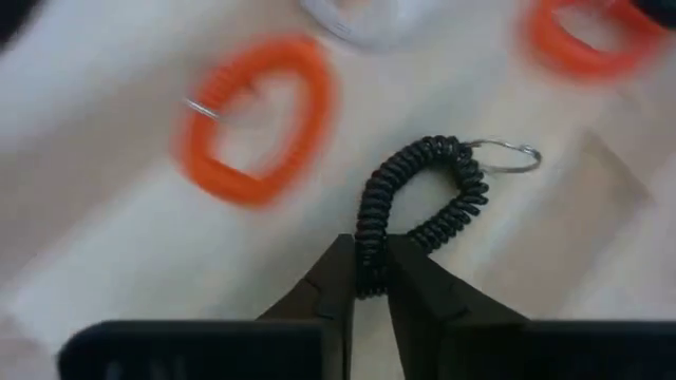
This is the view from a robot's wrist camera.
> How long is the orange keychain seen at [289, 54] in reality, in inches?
around 2.2 in
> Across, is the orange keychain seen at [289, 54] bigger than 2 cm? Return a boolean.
true
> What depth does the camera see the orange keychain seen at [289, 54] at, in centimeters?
around 10.2 cm
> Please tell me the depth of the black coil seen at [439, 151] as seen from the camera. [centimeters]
around 10.3 cm
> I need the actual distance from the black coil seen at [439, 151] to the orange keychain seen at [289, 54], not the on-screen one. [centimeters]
around 5.3 cm
